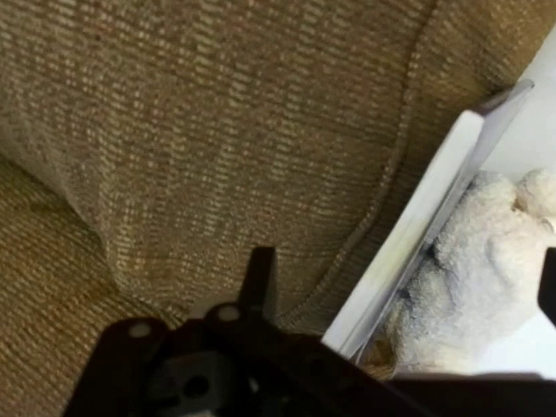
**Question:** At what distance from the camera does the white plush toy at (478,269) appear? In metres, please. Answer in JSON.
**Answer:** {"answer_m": 0.285}

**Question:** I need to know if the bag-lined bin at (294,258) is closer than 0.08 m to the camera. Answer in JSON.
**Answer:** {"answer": null}

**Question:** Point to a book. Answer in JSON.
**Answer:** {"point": [405, 230]}

